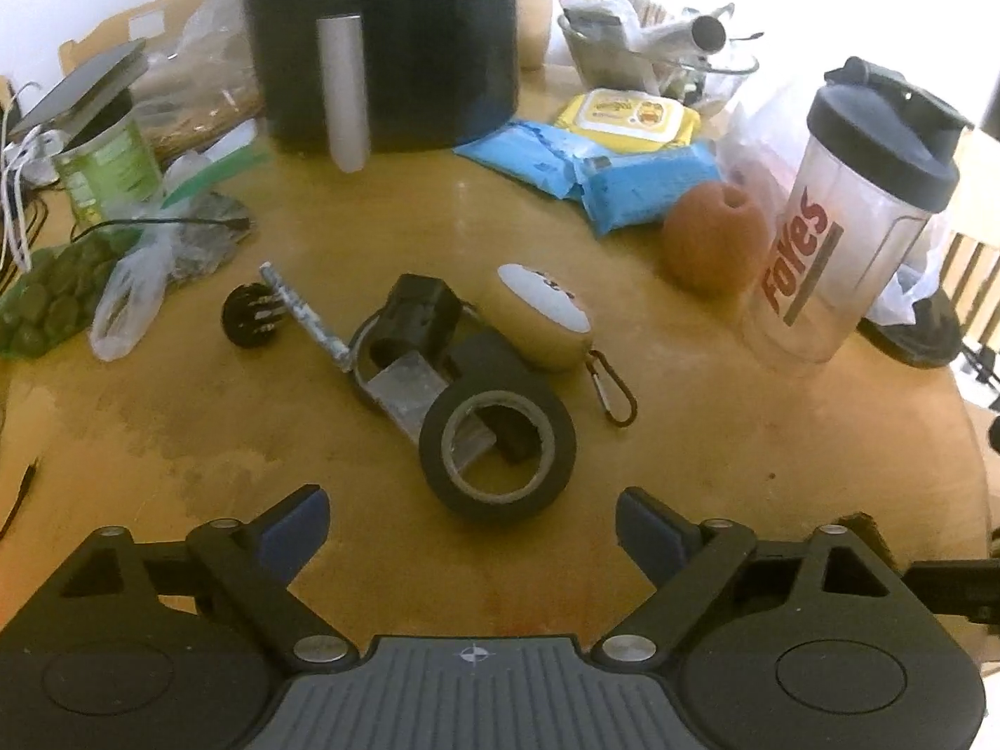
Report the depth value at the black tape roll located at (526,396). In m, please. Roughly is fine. 0.24m from the camera.
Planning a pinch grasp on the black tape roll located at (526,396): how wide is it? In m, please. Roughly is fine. About 0.07m, judging by the image.
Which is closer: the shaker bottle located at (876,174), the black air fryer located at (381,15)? Going with the shaker bottle.
